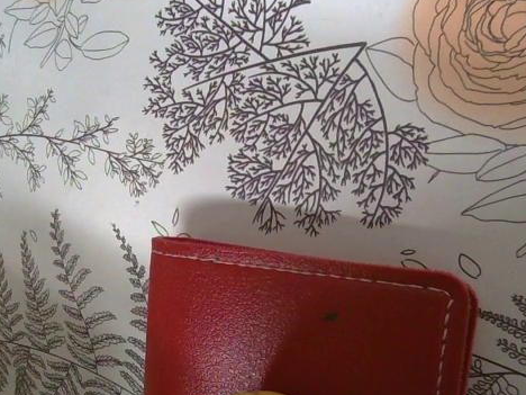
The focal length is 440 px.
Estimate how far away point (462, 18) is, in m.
0.086
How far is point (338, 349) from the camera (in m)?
0.087
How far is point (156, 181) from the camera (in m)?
0.127
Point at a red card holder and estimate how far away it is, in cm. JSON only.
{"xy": [365, 342], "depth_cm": 8.4}
